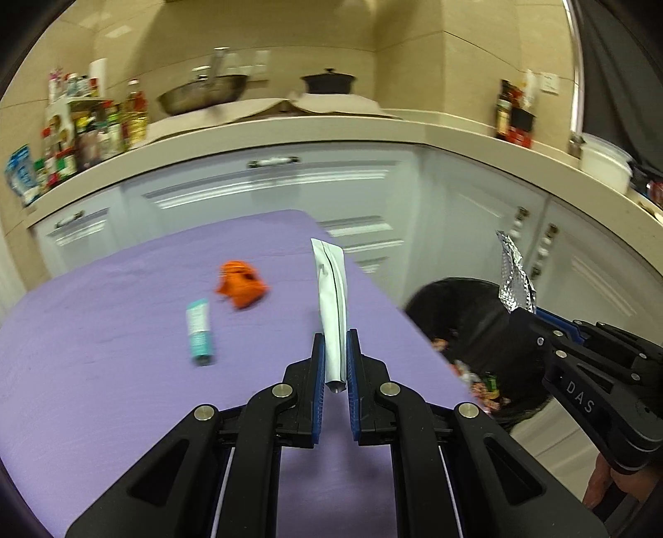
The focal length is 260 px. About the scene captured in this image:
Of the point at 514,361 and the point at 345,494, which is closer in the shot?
the point at 345,494

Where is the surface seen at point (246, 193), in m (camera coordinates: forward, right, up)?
(0.561, -0.214, 0.204)

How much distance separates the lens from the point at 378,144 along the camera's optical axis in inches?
23.09

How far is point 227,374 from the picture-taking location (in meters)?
0.187

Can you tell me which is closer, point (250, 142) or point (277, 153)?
point (250, 142)

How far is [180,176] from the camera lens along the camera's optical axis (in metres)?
0.475

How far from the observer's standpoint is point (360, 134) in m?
0.545

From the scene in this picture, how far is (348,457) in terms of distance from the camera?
0.137 meters

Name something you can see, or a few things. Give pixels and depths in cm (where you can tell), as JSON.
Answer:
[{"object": "orange crumpled wrapper", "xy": [241, 284], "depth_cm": 22.9}, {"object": "purple table", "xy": [104, 373]}, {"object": "cluttered counter", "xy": [373, 128], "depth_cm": 54.4}, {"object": "black bag", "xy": [468, 323], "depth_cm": 43.4}, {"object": "white tube", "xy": [332, 306], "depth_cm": 13.2}, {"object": "teal-and-white tube", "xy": [200, 331], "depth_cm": 20.7}]

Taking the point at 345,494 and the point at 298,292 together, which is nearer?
the point at 345,494

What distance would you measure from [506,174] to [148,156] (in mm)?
769

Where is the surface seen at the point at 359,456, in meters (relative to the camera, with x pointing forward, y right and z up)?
(0.137, 0.016, -0.118)

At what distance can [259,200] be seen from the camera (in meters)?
0.583

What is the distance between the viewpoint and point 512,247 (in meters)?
0.166

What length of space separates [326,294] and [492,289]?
0.396 m

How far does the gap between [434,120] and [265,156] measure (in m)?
0.559

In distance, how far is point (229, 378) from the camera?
18.4 centimetres

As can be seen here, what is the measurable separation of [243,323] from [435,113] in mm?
828
